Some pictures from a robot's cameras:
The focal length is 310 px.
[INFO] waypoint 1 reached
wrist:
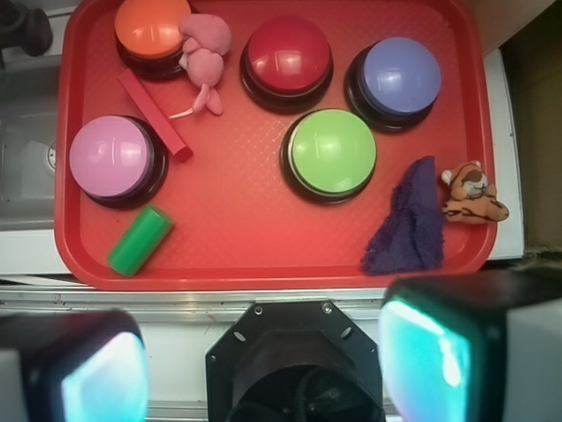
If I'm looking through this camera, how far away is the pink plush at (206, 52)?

roughly 27.2 centimeters

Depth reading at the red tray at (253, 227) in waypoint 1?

roughly 29.1 centimeters

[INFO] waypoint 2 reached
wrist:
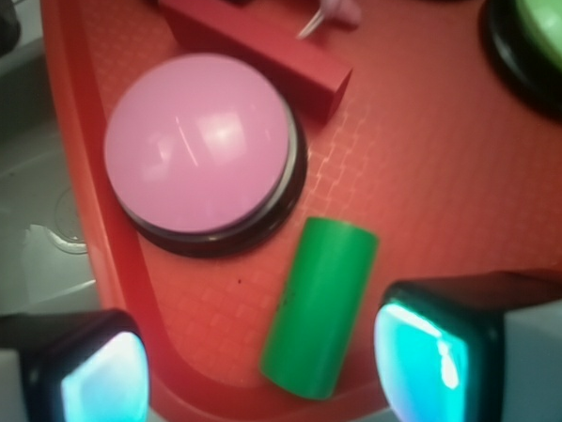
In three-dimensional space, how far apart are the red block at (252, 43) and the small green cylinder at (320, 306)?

roughly 10.6 centimeters

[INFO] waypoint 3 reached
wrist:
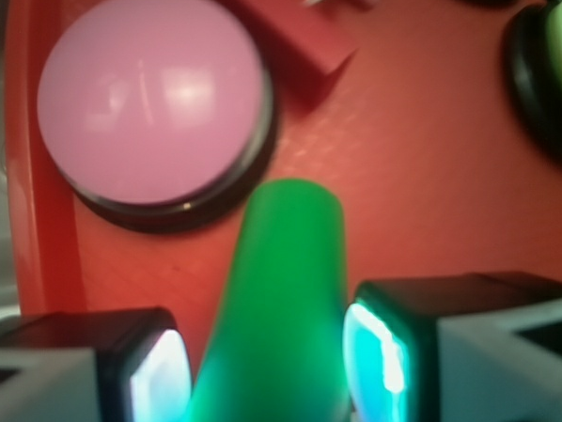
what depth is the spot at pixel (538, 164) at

roughly 14.3 centimeters

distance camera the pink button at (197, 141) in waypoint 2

roughly 10.9 centimeters

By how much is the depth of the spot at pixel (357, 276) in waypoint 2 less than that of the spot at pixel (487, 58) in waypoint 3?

3.3 centimeters

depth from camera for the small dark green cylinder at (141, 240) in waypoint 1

roughly 25.9 centimeters

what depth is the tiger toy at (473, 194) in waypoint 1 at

roughly 28.9 centimeters

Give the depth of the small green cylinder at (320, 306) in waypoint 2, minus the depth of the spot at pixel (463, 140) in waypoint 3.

-3.2 centimeters

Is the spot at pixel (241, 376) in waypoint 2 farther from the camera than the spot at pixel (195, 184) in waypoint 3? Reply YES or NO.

YES

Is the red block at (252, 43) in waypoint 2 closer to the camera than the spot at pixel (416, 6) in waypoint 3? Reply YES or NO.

YES

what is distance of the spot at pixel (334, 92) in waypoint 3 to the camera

roughly 13.7 centimeters

